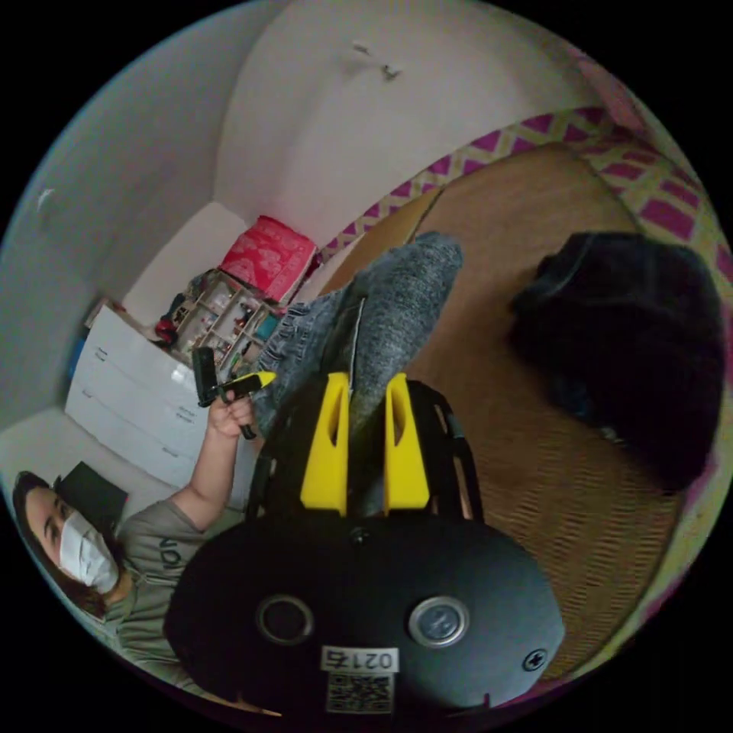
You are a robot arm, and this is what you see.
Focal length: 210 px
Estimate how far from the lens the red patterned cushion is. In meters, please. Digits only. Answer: 2.17
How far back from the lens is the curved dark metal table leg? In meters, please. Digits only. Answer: Not in frame
